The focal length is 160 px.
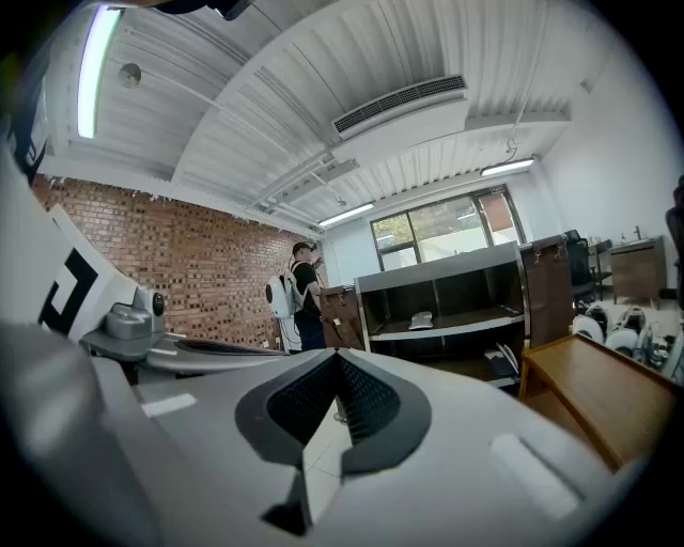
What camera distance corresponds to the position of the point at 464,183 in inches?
105.72

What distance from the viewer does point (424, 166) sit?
2440 millimetres

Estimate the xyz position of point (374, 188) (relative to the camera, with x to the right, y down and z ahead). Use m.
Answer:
(0.715, -1.656, 3.035)

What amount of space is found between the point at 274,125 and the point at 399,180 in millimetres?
2409

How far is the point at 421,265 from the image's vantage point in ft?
2.126

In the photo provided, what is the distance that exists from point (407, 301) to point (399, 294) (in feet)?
0.262

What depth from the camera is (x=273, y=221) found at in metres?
2.850

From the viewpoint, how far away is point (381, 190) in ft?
10.312

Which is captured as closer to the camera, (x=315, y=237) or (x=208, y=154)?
(x=208, y=154)

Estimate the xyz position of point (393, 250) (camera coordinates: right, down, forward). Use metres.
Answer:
(1.292, -0.465, 3.703)

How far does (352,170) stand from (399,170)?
3.299 ft

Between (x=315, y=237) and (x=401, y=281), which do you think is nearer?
(x=401, y=281)

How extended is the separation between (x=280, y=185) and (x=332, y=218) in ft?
4.200

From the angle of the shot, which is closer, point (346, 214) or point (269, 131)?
point (269, 131)

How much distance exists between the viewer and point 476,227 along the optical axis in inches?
114.54

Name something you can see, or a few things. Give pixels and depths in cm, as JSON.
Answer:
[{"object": "slipper", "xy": [420, 317], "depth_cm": 78.9}]

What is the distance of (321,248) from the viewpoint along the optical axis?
432.5cm

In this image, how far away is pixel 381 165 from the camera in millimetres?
2353
